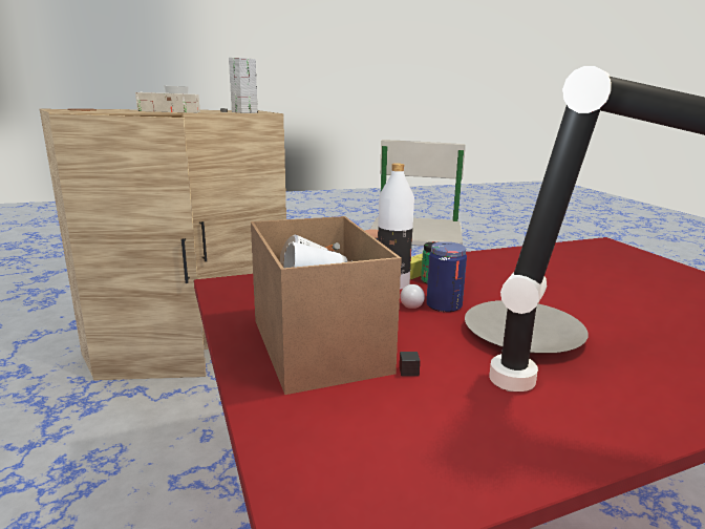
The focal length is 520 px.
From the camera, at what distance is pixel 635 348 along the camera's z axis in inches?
40.36

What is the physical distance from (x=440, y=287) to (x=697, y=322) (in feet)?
1.987

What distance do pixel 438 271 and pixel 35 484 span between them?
51.17 inches

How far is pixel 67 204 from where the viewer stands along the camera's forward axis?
183.8 cm

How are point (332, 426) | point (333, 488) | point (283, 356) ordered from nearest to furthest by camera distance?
point (333, 488)
point (332, 426)
point (283, 356)

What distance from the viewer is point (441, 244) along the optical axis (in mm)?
1195

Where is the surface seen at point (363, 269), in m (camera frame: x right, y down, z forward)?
(0.019, 0.008, 0.846)

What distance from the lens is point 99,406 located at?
6.234 ft

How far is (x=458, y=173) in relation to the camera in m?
2.561

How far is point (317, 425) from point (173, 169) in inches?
50.89

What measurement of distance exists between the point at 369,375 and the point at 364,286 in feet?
0.560

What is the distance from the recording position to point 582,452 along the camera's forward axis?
2.385ft

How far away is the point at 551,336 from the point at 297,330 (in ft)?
1.829

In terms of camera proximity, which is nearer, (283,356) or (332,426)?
(332,426)

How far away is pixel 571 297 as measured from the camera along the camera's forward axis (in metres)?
1.284

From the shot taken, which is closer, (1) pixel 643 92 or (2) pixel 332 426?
(1) pixel 643 92

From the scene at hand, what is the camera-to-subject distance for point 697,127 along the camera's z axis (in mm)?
669

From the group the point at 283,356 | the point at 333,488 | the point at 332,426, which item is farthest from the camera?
the point at 283,356

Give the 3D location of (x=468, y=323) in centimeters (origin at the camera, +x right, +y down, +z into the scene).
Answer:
(24.5, 12.5, 108.0)

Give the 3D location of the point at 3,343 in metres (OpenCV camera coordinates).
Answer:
(-1.477, 0.337, 2.341)

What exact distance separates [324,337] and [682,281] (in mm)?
1121

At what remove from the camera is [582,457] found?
71.9cm
